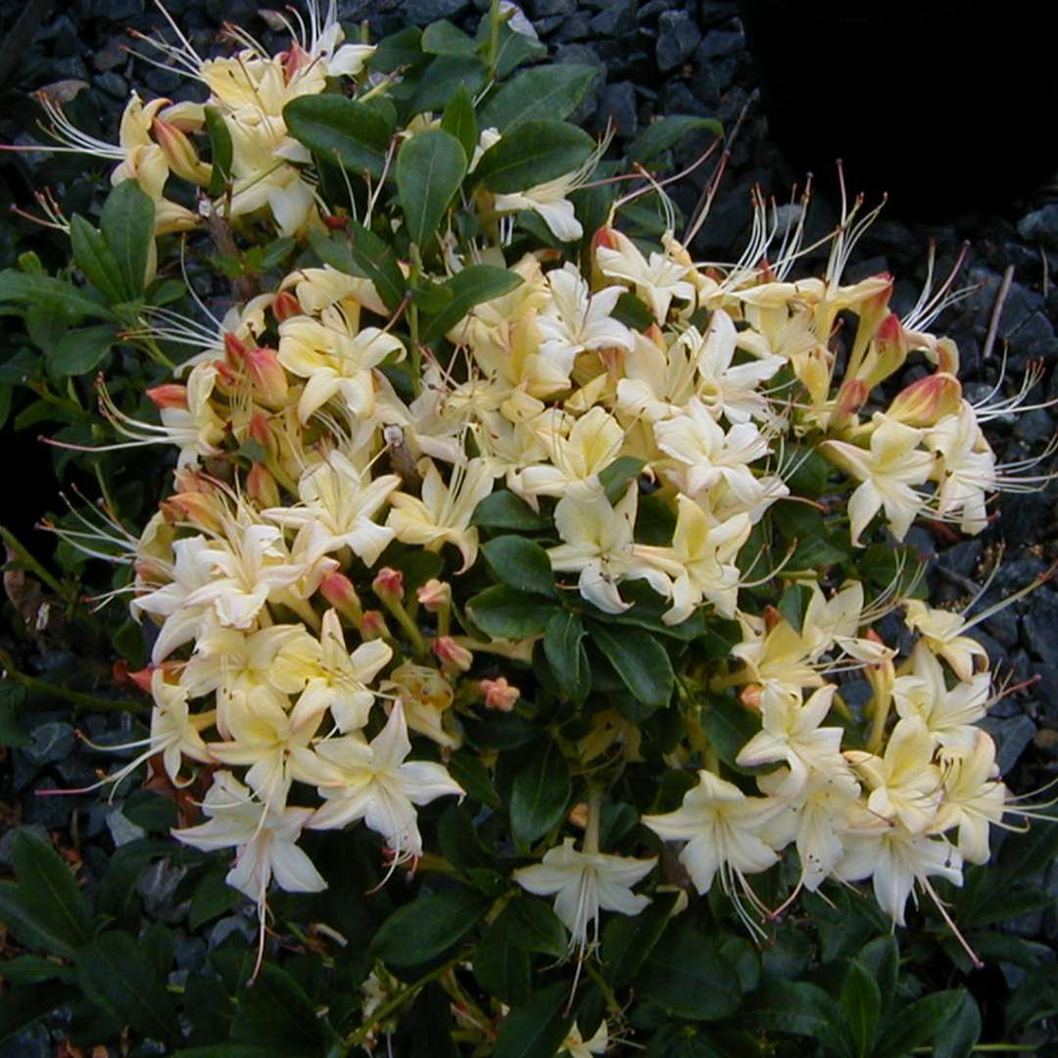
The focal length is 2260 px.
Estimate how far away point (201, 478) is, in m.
0.69
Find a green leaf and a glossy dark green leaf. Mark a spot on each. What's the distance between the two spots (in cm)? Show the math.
Green leaf: pixel (533, 156), depth ≈ 72.0 cm
Glossy dark green leaf: pixel (539, 95), depth ≈ 76.2 cm
Difference across the image ≈ 2.7 cm
Depth difference = 76.2 − 72.0 = 4.2 cm
Straight-line distance = √(difference across the image² + depth difference²) = √(2.7² + 4.2²) = 5.0 cm
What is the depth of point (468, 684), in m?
0.68
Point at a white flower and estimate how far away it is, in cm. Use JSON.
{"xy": [586, 887], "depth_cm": 68.9}
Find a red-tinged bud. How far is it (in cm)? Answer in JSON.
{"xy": [927, 400], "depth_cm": 69.6}
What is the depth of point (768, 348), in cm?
71.0
